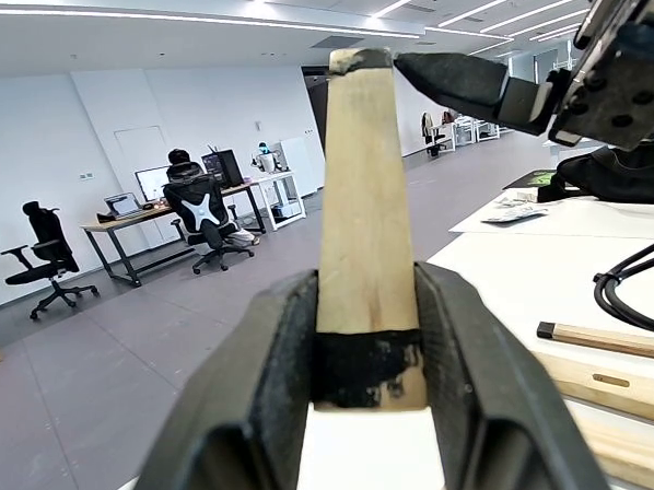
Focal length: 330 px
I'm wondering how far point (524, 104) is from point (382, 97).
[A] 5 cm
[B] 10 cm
[B] 10 cm

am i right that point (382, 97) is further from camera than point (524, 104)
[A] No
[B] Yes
[A] No

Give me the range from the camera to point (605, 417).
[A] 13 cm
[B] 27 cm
[B] 27 cm

